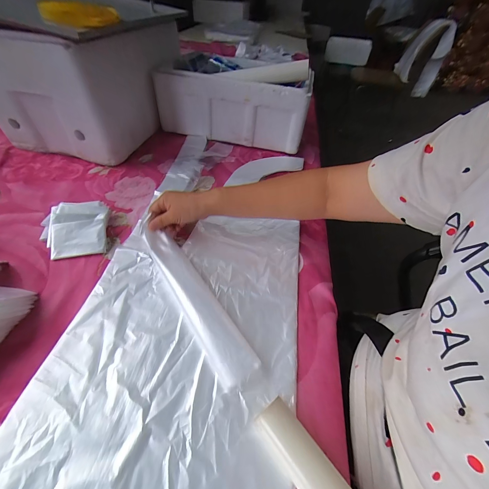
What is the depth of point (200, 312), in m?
0.34
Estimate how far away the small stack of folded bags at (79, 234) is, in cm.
42.8
